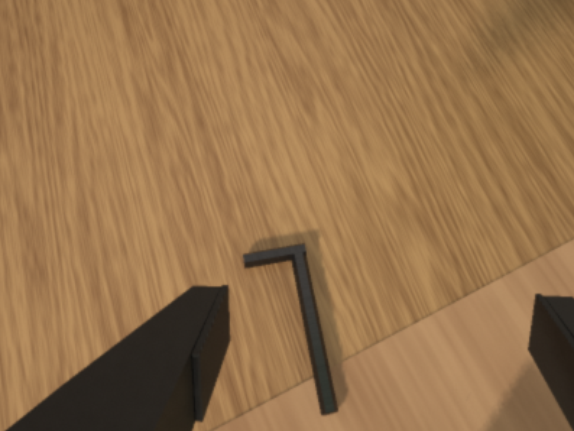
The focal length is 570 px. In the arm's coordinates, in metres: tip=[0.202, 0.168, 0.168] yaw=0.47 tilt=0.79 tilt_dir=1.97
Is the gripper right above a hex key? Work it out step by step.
Hex key: pixel (308, 316)
Where the gripper would land if it went straight down: (337, 394)
Gap right in the picture ~ -0.013 m
Gap up in the picture ~ 0.028 m
Picture right, in the arm's axes = (cos(yaw), sin(yaw)) = (cos(0.47), sin(0.47)) = (0.892, 0.453)
Picture up, in the arm's axes = (-sin(yaw), cos(yaw)) = (-0.453, 0.892)
Move = gap right * picture right + gap up * picture up = -0.013 * (0.892, 0.453) + 0.028 * (-0.453, 0.892) = (-0.024, 0.019) m
Target = tip + move = (0.202, 0.168) + (-0.024, 0.019) = (0.178, 0.187) m
Length of the move = sqrt((-0.024)**2 + 0.019**2) = 0.031 m
Lined up (within 0.02 m)? 0.031 >= 0.02, so no
